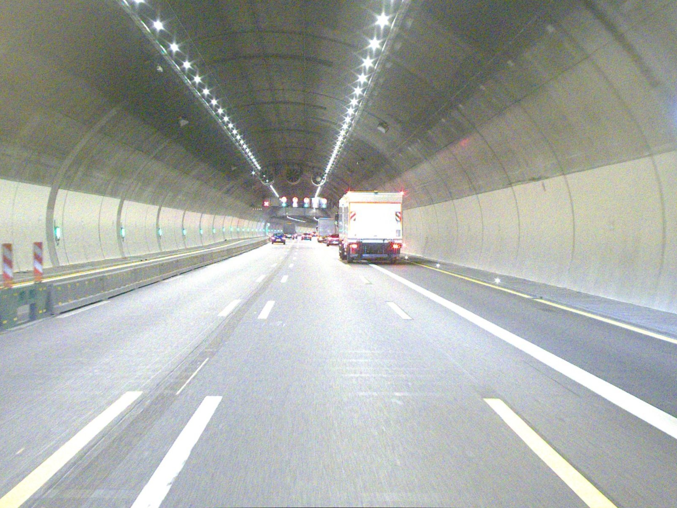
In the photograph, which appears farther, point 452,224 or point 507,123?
point 452,224

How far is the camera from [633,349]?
63.9 feet

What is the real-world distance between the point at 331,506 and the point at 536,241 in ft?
130

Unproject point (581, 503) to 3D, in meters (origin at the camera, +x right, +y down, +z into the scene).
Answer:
(1.39, 1.42, 8.33)

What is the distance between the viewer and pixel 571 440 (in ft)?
35.6

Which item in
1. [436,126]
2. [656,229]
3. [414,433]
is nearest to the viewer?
[414,433]

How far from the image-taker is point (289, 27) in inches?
1864

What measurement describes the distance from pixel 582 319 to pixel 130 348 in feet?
32.1

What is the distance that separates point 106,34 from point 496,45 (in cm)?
1146

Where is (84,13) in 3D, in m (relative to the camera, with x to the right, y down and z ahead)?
(-6.37, -6.00, 36.34)

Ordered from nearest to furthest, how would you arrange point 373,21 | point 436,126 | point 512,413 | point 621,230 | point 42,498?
point 42,498
point 512,413
point 621,230
point 373,21
point 436,126

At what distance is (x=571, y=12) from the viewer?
1079 inches

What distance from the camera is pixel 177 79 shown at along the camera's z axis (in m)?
55.3

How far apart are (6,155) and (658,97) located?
22.7 metres

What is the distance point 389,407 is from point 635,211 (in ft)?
67.0

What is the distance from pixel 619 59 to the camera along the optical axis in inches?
1076

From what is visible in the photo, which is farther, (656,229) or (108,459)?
(656,229)

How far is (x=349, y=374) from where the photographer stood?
15641mm

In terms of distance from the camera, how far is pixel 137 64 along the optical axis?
4754 centimetres

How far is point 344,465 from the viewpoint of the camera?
960cm

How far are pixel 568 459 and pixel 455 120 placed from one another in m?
43.7

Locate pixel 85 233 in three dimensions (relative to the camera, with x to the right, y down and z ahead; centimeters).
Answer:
(-1053, -87, 6016)
